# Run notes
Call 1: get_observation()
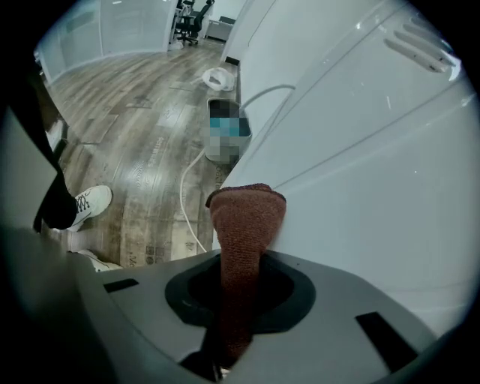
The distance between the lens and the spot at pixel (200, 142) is 21.0 in.
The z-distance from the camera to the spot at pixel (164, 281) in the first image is 1.8 in.
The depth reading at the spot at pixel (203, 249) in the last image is 15.7 in.
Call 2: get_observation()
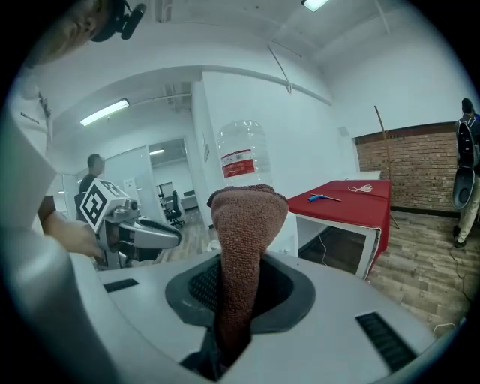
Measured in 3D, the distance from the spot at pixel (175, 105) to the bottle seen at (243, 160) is 121.2 in.
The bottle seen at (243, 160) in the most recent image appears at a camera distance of 18.0 in.
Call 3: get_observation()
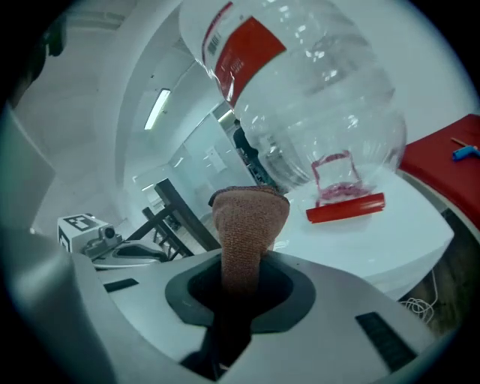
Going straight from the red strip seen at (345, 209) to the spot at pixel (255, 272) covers 5.0 in.
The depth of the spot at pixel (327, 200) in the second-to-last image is 30.5 in.
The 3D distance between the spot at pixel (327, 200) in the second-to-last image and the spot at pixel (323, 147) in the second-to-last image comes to 39.3 in.
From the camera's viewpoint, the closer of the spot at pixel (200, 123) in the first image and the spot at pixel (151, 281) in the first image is the spot at pixel (151, 281) in the first image.
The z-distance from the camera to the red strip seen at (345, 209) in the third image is 4.3 in.
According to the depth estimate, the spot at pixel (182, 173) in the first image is 17.7 in from the camera.
